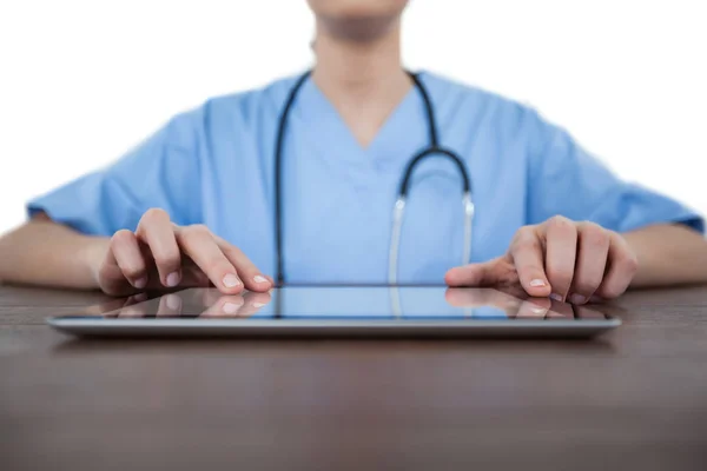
> When you look at this photo, can you tell me which of the two, the tablet screen at (347, 305) or the stethoscope at (402, 186), is positioned farther away from the camera that took it?
The stethoscope lies farther out.
> Is the digital tablet at (336, 314) or is the blue scrub top at (358, 180) the farther one from the camera?
The blue scrub top is more distant.
> Give an estimate of the distance between the tablet screen at (347, 305) and the digital tablet at (336, 314). Use mm.
Just about 31 millimetres.
> the stethoscope at (402, 186) how wide
Use mm.
I'd put it at 157 millimetres.
> How long is the tablet screen at (347, 305), as best you can tell? Use mm.
around 231 millimetres
> Along whichever side is longest, how long is the digital tablet at (336, 314)? Use mm.
Roughly 233 millimetres at its longest.
